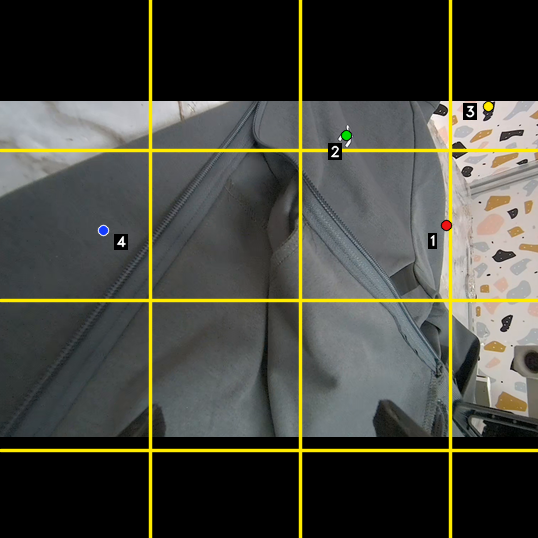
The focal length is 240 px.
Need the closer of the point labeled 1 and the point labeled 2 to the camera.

point labeled 2

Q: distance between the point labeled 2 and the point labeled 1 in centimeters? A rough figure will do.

43

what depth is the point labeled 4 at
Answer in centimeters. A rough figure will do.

13

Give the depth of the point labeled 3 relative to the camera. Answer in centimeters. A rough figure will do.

53

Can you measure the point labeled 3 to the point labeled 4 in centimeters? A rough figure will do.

75

